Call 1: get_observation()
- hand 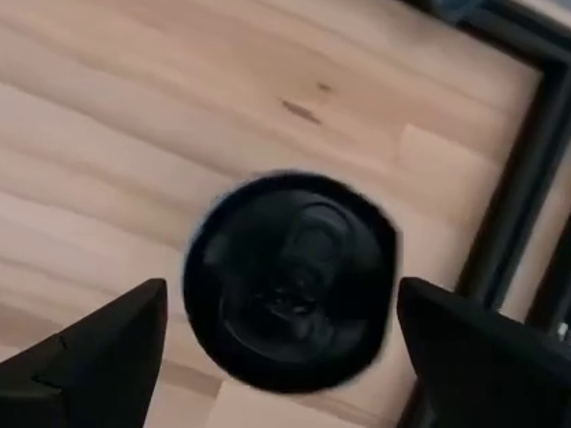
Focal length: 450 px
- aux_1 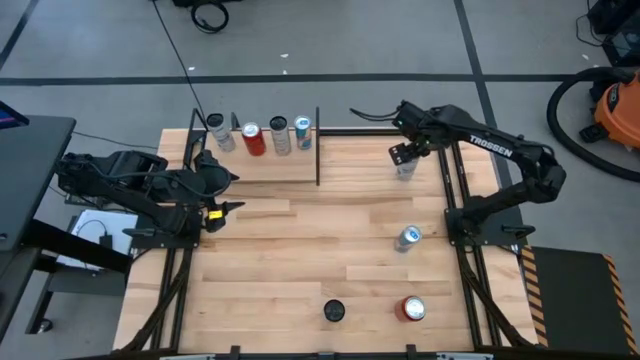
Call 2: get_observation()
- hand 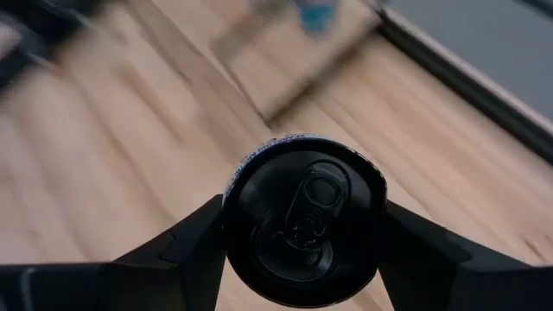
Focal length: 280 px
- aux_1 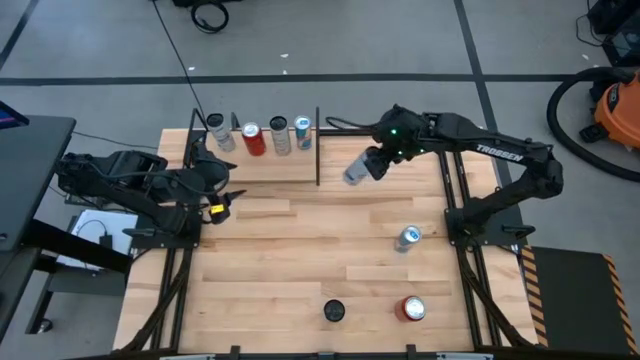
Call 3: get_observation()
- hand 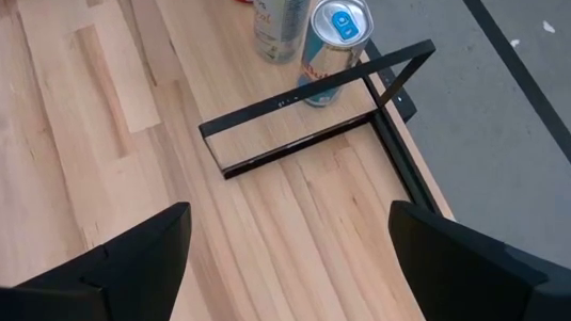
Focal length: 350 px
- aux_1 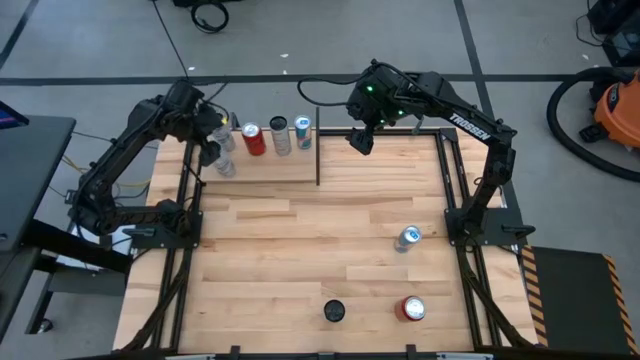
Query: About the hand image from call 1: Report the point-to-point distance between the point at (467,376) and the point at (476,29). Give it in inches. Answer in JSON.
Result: {"answer_in": 10.2}
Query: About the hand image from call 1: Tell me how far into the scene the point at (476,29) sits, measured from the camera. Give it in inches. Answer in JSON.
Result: {"answer_in": 11.1}
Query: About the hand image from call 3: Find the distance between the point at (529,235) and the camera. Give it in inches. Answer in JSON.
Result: {"answer_in": 51.7}
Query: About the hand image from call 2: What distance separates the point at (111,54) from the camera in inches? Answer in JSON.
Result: {"answer_in": 19.2}
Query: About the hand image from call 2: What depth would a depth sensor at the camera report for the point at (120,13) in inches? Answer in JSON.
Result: {"answer_in": 20.0}
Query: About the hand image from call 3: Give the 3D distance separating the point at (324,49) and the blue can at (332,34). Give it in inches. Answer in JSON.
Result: {"answer_in": 0.5}
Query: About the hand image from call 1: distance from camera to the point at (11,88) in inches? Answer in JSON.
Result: {"answer_in": 9.1}
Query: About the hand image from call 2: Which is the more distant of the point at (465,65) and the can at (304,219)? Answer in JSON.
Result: {"answer": "point at (465,65)"}
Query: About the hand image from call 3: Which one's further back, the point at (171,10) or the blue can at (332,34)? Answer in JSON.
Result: {"answer": "point at (171,10)"}
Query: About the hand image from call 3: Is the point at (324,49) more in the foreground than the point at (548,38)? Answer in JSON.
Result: {"answer": true}
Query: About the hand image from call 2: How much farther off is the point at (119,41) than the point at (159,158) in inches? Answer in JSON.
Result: {"answer_in": 2.9}
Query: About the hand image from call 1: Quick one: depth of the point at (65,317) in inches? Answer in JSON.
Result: {"answer_in": 9.6}
